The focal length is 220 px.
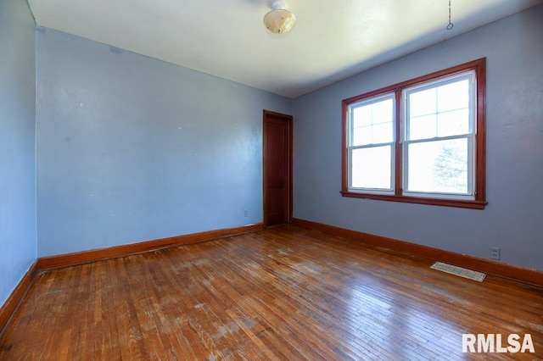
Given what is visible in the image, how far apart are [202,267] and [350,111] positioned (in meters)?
3.41

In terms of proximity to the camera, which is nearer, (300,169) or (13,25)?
(13,25)

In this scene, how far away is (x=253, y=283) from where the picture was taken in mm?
2250

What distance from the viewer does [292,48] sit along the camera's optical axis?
9.62ft

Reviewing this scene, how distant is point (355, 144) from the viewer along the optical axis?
3.82 m

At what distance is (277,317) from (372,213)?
2470 millimetres

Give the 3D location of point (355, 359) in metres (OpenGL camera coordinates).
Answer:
(0.50, -1.07, -1.31)

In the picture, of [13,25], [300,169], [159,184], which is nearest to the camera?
[13,25]

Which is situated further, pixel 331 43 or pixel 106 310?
pixel 331 43

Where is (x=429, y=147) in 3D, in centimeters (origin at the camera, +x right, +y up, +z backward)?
(211, 44, -294)

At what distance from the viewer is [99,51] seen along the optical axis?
111 inches

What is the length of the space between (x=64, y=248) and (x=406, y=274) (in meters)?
3.96

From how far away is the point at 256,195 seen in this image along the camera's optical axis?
443 centimetres

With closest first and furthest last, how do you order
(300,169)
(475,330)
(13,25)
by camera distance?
(475,330), (13,25), (300,169)

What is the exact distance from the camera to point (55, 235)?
258cm

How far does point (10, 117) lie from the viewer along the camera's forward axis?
1.83m

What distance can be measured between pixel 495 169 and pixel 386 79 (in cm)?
183

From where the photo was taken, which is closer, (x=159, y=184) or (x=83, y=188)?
(x=83, y=188)

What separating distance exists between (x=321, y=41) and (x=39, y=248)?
412 cm

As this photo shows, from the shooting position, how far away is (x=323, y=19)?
7.78ft

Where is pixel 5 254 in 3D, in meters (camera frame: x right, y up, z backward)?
(-2.05, -0.57, -1.70)

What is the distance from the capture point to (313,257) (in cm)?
296

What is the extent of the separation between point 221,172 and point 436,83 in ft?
11.2
